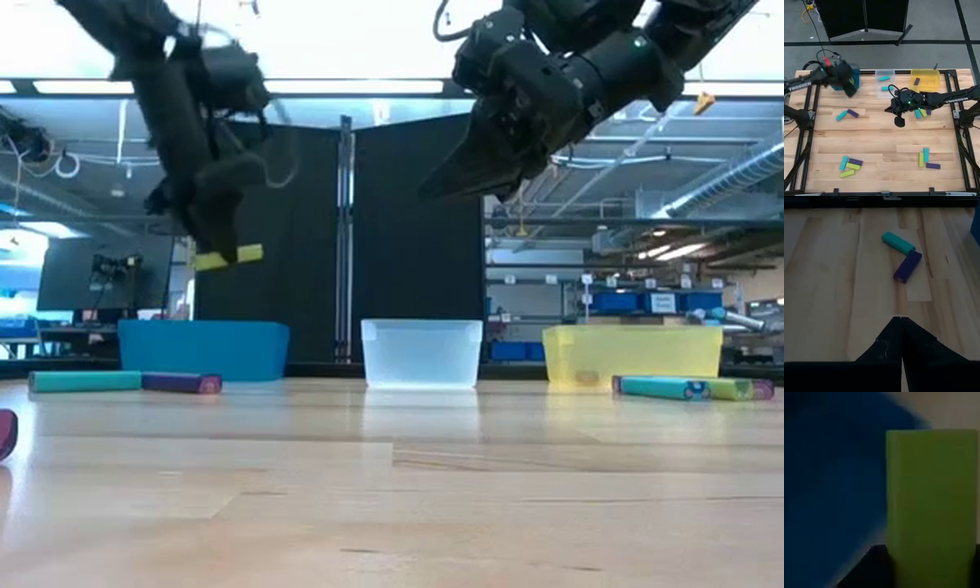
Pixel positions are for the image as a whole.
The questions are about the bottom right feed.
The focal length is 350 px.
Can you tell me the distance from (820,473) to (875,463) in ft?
0.13

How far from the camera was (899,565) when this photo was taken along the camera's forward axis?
9.0 centimetres

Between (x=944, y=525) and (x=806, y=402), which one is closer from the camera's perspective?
(x=944, y=525)

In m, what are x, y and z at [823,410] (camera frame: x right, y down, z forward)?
(-0.042, -0.058, 0.261)

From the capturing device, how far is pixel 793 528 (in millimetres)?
253

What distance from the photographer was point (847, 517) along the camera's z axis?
0.816 feet

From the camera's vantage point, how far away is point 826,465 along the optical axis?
25.6cm

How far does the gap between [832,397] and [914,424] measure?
8.9cm

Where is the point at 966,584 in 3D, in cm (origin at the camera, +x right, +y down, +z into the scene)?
(2.2, 2.4, 8.9)

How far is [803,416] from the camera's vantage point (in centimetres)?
26.2

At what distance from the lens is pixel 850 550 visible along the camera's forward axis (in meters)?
0.24

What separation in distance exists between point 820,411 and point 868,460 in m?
0.05

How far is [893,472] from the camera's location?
0.09 meters

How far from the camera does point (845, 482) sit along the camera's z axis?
25.3 cm

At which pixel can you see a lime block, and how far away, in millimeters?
(930, 540), 88 millimeters

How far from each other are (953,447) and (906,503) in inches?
0.71
